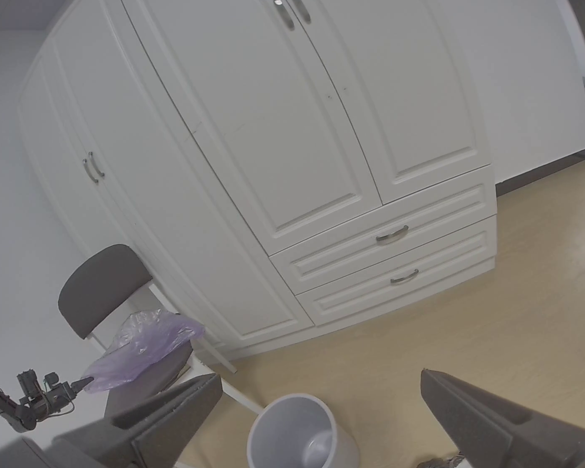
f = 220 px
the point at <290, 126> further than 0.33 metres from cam yep
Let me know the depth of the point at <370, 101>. 51.3 centimetres
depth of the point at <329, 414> 35.5 centimetres
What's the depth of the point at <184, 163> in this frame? 61.8 centimetres
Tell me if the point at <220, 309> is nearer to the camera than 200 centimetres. yep
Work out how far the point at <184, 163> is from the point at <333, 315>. 74.3 centimetres
